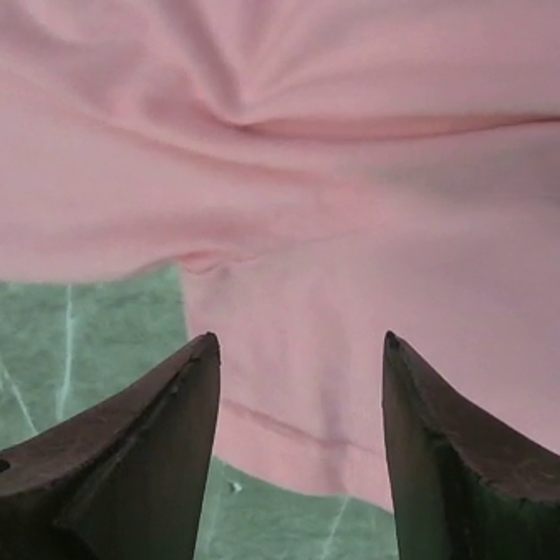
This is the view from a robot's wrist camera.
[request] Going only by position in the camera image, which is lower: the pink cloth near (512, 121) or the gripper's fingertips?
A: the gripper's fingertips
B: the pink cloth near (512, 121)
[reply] A
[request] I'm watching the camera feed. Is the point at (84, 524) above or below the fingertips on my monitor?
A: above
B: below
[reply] B
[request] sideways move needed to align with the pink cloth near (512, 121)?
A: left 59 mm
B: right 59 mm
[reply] B
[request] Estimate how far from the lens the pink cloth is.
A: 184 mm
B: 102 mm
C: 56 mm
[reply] A
